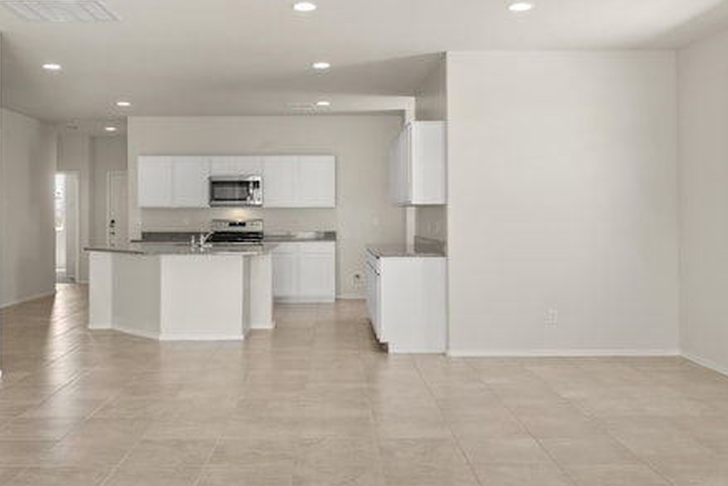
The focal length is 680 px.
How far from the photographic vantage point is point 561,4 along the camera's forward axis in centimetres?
467

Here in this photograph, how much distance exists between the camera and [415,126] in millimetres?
6206

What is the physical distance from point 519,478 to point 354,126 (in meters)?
7.36

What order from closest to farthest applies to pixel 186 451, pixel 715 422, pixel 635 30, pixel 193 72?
pixel 186 451, pixel 715 422, pixel 635 30, pixel 193 72

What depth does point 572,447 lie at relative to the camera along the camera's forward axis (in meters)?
3.76

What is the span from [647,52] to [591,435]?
372 centimetres

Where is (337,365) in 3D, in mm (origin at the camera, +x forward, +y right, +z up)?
(5727, -227, -1021)

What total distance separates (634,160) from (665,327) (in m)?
1.52

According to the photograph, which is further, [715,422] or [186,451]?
[715,422]

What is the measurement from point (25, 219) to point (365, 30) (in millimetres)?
6591

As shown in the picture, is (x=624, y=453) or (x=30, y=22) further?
(x=30, y=22)

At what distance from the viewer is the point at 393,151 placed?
25.5ft

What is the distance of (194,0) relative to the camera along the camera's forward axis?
4378mm

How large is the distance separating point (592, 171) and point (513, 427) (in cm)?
289

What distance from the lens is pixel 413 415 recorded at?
4.31 meters

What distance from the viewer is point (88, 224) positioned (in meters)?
11.9

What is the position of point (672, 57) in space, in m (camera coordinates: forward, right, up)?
(6.11, 2.76, 1.67)

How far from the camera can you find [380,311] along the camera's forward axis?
624 centimetres

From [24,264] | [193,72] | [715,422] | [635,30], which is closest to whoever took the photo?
[715,422]

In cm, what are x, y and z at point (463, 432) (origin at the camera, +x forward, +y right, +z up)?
(399, 57, -108)

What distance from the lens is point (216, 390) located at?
4874mm

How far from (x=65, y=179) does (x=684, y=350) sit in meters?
10.5

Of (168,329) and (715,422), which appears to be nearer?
(715,422)
